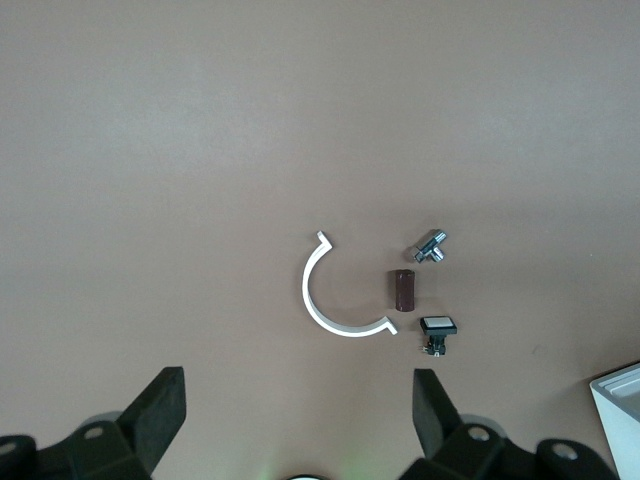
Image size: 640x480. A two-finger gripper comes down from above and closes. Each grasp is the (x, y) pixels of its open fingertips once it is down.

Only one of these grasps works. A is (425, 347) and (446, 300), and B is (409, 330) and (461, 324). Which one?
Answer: B

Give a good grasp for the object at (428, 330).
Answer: [[412, 322], [451, 341]]

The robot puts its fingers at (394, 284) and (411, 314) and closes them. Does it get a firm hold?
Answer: No

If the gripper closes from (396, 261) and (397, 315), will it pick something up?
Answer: Yes

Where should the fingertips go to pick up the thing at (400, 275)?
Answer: [[388, 288], [417, 288]]

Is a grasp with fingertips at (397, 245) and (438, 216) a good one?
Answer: No

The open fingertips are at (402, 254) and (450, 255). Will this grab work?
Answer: Yes

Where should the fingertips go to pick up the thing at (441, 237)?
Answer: [[407, 259], [448, 229]]

